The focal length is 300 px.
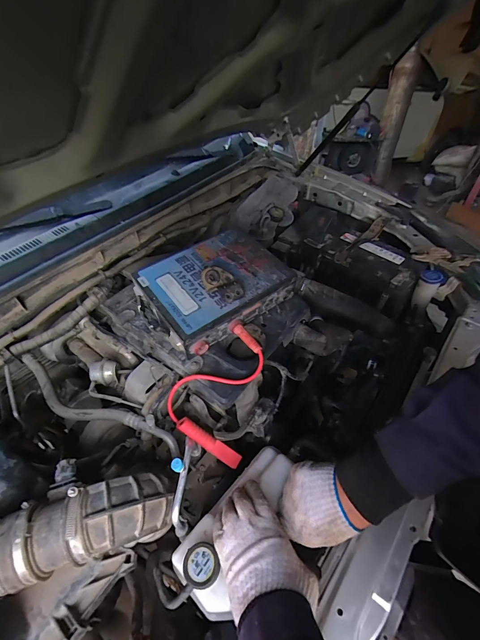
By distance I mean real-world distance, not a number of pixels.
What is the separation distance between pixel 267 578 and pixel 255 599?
0.079ft

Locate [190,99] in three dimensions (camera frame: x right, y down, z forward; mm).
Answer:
(-93, -421, 579)

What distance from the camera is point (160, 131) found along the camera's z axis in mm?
626

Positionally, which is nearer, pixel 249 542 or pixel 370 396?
pixel 249 542

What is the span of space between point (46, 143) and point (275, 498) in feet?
2.057

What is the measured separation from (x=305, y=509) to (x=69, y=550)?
302 millimetres

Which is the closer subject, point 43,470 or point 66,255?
point 43,470

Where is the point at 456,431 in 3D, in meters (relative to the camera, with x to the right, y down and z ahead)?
(0.237, 0.122, 0.332)

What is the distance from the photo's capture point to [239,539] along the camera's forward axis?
0.407 meters

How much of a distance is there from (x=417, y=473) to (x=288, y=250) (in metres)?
0.719

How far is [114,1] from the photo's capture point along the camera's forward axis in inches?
11.03

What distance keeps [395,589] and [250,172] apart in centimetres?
104.7

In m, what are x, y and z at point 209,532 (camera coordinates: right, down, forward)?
(-0.045, 0.317, 0.451)

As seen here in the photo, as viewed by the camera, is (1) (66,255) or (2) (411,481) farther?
(1) (66,255)

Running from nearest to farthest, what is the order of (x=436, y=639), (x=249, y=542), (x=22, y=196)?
1. (x=249, y=542)
2. (x=22, y=196)
3. (x=436, y=639)

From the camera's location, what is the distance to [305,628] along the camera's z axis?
299 mm

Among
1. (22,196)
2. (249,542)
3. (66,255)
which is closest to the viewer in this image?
(249,542)

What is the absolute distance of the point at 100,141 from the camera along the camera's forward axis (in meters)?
0.494

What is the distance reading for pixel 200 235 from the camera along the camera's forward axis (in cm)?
97.4

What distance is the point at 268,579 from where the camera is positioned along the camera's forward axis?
1.178ft

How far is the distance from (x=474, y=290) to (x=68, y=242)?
931 mm

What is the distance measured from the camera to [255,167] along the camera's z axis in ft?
3.300

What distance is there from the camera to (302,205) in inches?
43.38
